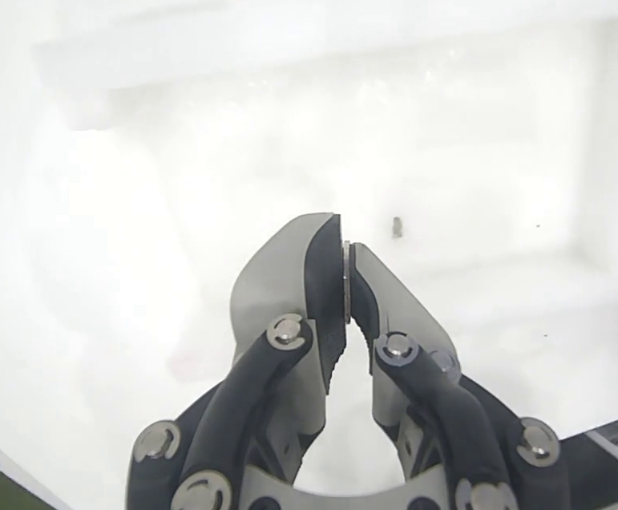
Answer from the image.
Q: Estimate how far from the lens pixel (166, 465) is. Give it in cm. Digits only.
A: 7.4
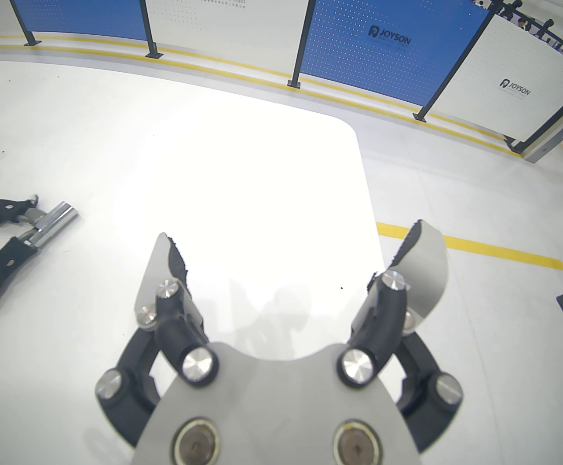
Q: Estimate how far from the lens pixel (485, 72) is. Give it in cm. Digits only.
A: 174.8
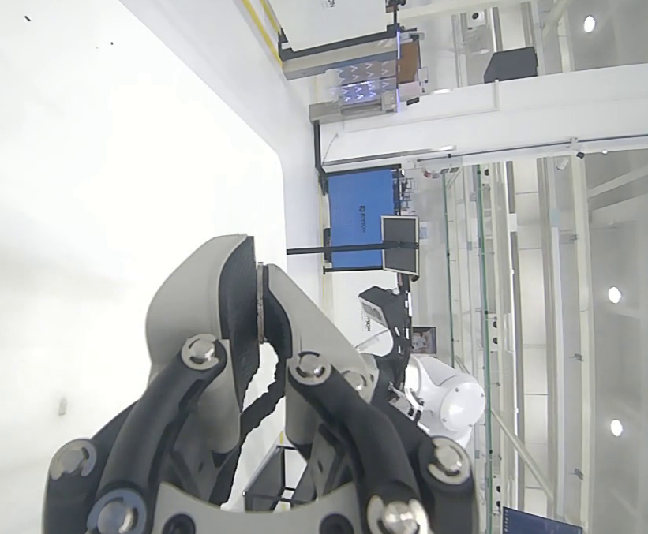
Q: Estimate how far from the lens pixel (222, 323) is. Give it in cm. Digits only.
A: 10.2
